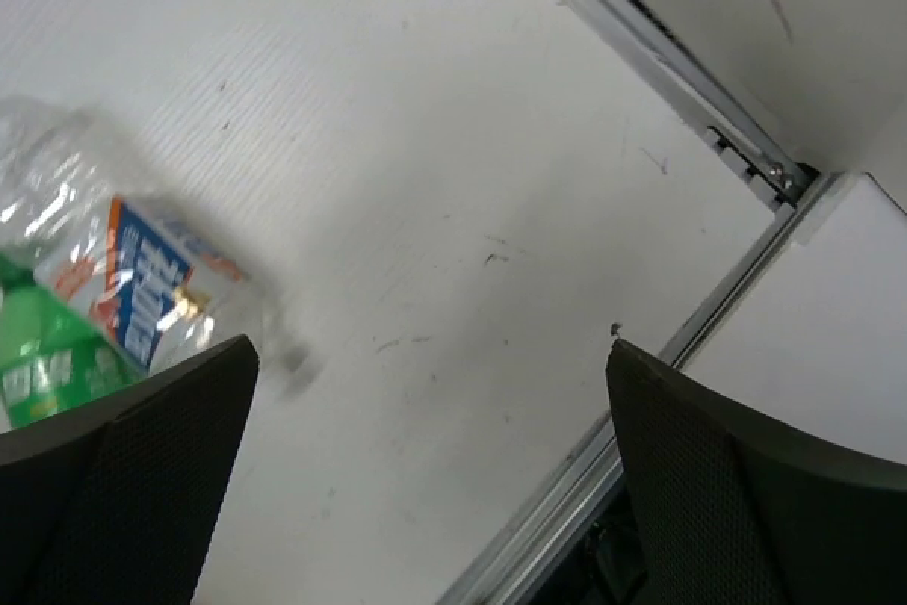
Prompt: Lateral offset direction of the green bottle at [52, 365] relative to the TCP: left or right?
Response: Left.

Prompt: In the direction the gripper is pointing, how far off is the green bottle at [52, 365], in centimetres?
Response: About 7.1 centimetres.

